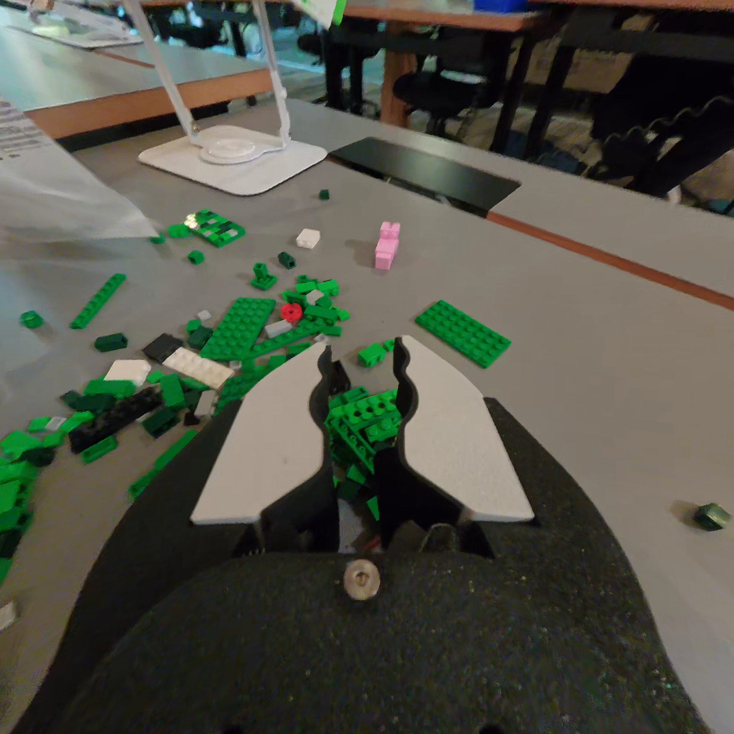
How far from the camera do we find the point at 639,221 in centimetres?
33.1

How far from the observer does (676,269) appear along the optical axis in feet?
0.919

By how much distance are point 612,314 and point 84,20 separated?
1257mm

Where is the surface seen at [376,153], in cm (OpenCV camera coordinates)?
(1.4, -31.0, 44.7)

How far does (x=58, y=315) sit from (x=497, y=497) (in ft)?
1.078

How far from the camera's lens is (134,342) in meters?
0.225

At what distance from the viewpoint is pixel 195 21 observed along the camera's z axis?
302.3 cm

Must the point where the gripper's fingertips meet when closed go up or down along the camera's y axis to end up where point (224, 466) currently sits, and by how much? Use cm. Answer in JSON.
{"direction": "down", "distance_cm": 3.3}

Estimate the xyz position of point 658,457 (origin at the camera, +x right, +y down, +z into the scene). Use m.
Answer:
(0.165, 0.051, 0.175)

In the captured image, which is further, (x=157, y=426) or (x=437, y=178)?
(x=437, y=178)

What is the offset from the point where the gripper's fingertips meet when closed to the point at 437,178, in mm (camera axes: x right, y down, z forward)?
(92, -232, 250)

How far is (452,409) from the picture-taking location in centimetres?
9.0

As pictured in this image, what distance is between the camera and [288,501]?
66 mm

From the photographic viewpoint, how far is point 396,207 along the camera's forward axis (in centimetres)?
34.9

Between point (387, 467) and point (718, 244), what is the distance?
40.7 cm

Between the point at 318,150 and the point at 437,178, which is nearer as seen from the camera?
the point at 437,178

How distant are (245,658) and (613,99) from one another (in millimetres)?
2112

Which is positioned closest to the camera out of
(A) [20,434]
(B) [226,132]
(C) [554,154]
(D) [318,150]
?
(A) [20,434]

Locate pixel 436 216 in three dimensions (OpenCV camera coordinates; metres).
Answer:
(0.075, -0.164, 0.337)

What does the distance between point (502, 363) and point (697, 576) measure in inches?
5.33

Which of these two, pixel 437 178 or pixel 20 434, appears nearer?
pixel 20 434

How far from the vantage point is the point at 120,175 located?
0.396 metres

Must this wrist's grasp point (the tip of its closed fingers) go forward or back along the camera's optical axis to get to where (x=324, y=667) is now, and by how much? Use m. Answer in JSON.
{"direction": "back", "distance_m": 0.103}

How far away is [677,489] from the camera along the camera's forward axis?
16.4cm

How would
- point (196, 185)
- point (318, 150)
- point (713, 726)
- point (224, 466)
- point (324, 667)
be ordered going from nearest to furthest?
point (324, 667), point (224, 466), point (713, 726), point (196, 185), point (318, 150)

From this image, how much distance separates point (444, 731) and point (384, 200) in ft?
1.319

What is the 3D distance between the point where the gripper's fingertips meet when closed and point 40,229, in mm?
282
